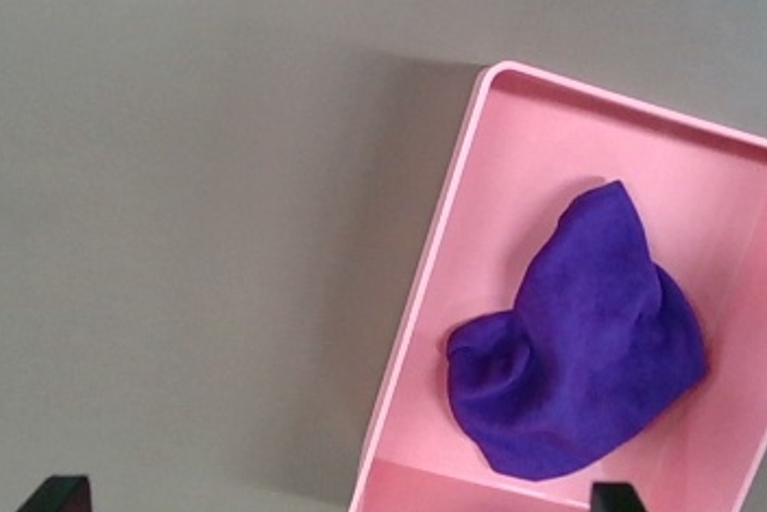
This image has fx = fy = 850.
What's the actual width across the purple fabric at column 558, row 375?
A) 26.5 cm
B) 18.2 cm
B
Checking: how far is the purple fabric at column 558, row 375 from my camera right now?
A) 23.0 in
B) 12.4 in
A
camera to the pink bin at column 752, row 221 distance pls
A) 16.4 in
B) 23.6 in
B
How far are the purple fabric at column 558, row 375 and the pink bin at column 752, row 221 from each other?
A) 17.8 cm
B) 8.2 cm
A
